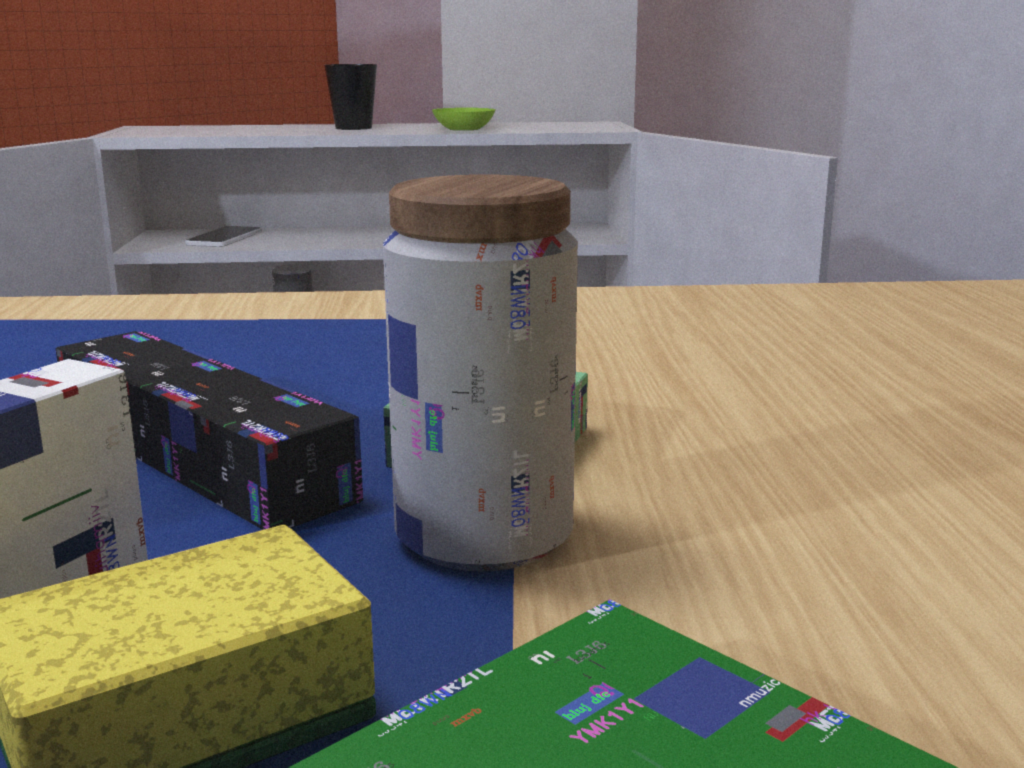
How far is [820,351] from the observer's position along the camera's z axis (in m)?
0.660

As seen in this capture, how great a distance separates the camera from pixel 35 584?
0.334m

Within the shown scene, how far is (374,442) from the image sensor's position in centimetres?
51.5

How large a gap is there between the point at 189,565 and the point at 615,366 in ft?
1.176

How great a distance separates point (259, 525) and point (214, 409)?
55 mm

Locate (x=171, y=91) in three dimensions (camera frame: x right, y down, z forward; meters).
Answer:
(-1.131, -0.972, 3.560)

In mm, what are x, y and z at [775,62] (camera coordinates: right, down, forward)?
(721, -880, 2933)

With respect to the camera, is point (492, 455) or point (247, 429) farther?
point (247, 429)

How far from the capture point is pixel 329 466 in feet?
1.419

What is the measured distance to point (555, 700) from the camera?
0.273m

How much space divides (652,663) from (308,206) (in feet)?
5.535

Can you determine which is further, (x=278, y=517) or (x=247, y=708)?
(x=278, y=517)

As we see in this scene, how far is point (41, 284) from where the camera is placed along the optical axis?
1.556 meters

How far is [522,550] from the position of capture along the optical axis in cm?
38.6

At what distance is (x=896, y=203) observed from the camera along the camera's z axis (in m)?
2.809

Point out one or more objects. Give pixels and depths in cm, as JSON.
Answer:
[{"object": "jar", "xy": [481, 367], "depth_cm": 36.1}]

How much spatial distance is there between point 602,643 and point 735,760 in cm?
5.7

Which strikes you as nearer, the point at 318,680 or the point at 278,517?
the point at 318,680
